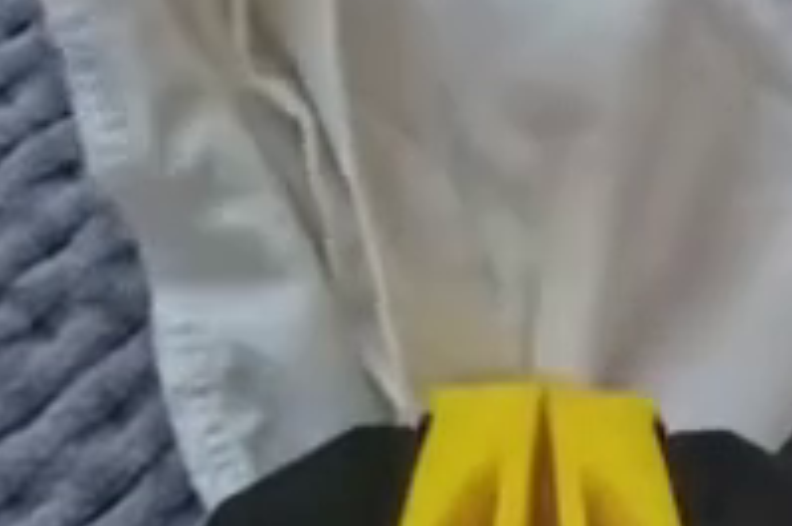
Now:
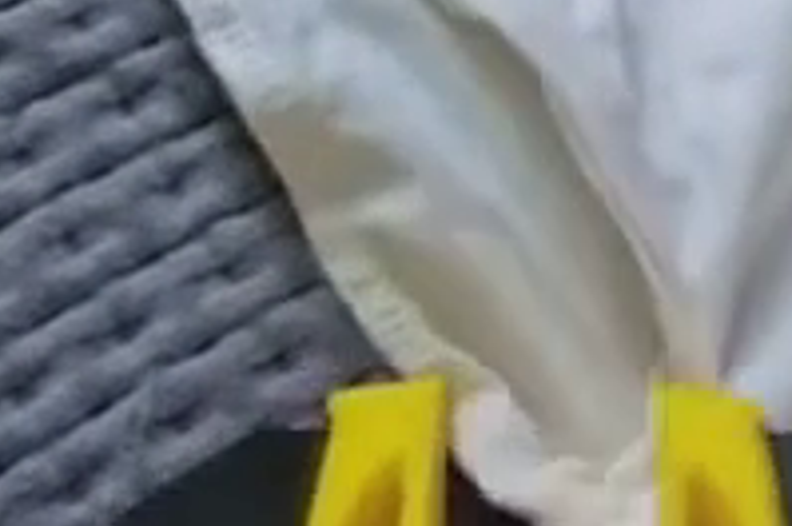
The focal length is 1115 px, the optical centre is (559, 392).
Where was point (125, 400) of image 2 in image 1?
out of view
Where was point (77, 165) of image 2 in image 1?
out of view
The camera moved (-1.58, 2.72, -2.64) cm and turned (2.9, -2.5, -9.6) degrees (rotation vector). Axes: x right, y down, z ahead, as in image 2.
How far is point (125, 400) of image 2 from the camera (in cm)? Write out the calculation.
Same point in image 1: out of view, so can't triangulate
Depth ~ 15.0 cm
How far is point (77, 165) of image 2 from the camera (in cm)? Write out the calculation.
Same point in image 1: out of view, so can't triangulate
Depth ~ 15.3 cm
